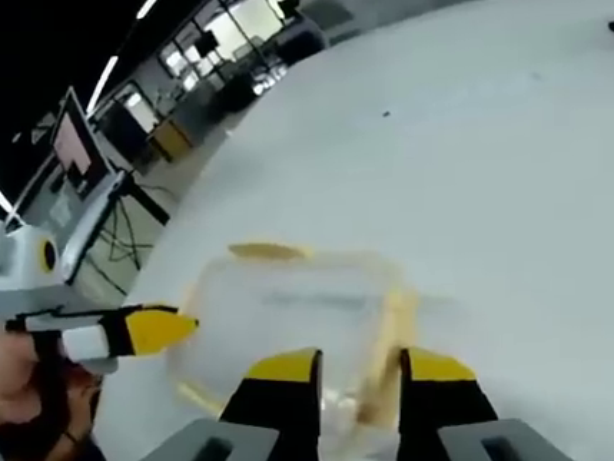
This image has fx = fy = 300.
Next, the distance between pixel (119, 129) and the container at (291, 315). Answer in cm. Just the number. 591.6
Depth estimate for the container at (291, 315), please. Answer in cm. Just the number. 25.8
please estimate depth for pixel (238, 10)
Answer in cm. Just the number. 424.5
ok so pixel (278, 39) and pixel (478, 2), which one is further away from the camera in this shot pixel (278, 39)
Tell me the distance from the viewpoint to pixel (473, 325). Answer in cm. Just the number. 16.3
